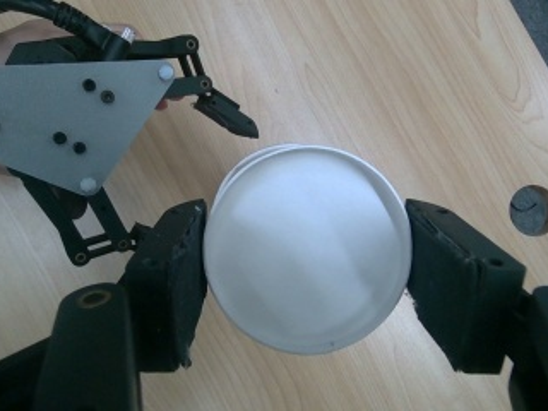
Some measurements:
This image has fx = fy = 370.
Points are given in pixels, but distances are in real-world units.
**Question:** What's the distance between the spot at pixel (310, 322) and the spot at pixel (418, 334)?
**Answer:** 29.7 cm

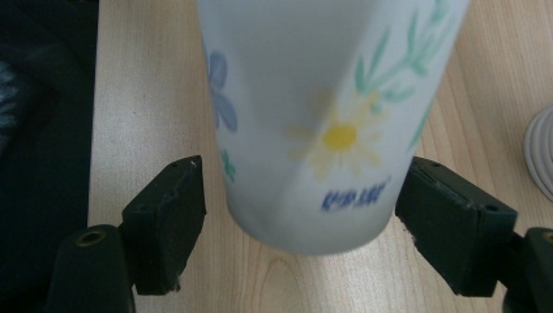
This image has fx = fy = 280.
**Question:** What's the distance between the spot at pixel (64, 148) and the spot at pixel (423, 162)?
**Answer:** 22.8 cm

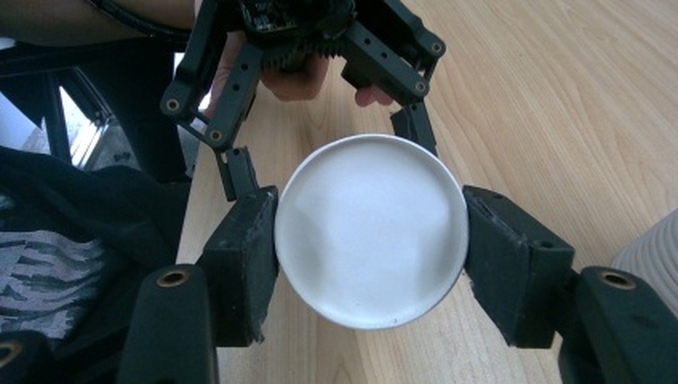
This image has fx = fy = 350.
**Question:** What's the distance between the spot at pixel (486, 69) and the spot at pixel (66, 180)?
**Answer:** 39.7 cm

